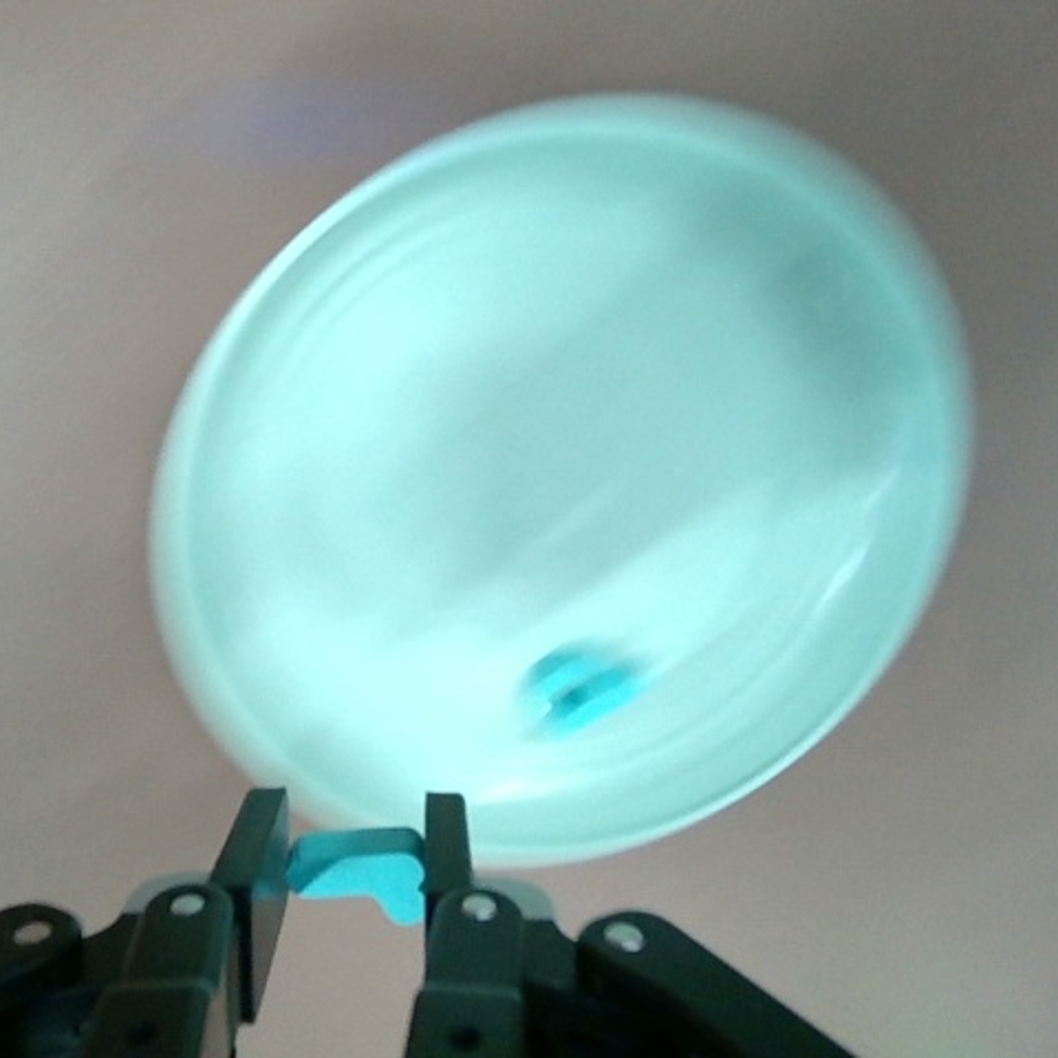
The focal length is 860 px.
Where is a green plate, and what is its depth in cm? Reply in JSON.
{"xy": [435, 444], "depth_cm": 22.0}
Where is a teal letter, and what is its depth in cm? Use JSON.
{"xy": [358, 862], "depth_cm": 15.0}
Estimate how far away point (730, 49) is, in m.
0.192
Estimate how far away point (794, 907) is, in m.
0.312
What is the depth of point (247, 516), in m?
0.215
